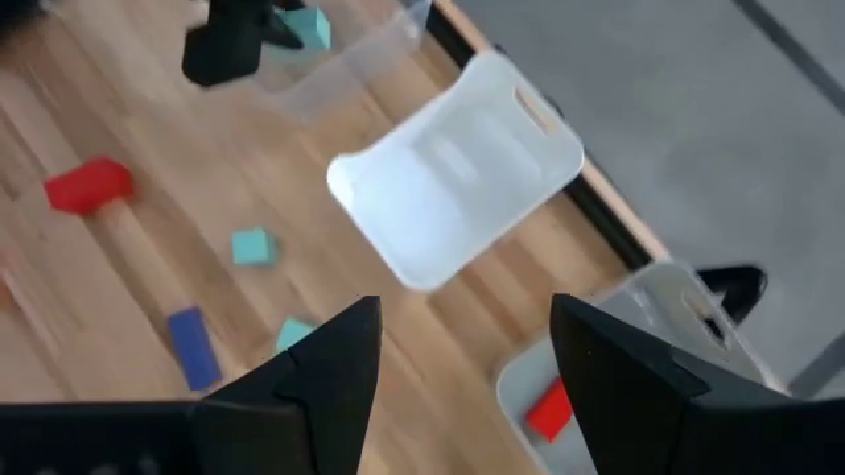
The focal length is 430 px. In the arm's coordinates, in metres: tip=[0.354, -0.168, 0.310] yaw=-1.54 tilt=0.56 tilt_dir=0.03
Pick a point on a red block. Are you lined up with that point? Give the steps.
Red block: at (95, 184)
Where the gripper would land: (442, 321)
Offset right in the image ~ -0.330 m
Offset up in the image ~ 0.127 m
Image right, in the arm's axes = (cos(yaw), sin(yaw)) = (cos(-1.54), sin(-1.54)) = (0.031, -1.000)
Image up, in the arm's axes = (-sin(yaw), cos(yaw)) = (1.000, 0.031)
Move = offset right * image right + offset up * image up = -0.330 * (0.031, -1.000) + 0.127 * (1.000, 0.031) = (0.117, 0.334) m
Target = tip + move = (0.354, -0.168) + (0.117, 0.334) = (0.471, 0.166) m
Distance to move = sqrt(0.117**2 + 0.334**2) = 0.354 m
Lined up (within 0.02 m)? 0.354 >= 0.02, so no
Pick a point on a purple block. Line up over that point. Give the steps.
Purple block: at (194, 354)
Where the gripper would land: (442, 321)
Offset right in the image ~ -0.232 m
Offset up in the image ~ -0.031 m
Image right, in the arm's axes = (cos(yaw), sin(yaw)) = (cos(-1.54), sin(-1.54)) = (0.031, -1.000)
Image up, in the arm's axes = (-sin(yaw), cos(yaw)) = (1.000, 0.031)
Move = offset right * image right + offset up * image up = -0.232 * (0.031, -1.000) + (-0.031) * (1.000, 0.031) = (-0.038, 0.231) m
Target = tip + move = (0.354, -0.168) + (-0.038, 0.231) = (0.316, 0.063) m
Distance to move = sqrt((-0.038)**2 + 0.231**2) = 0.234 m
Lined up before moving (within 0.02 m)? 0.234 >= 0.02, so no
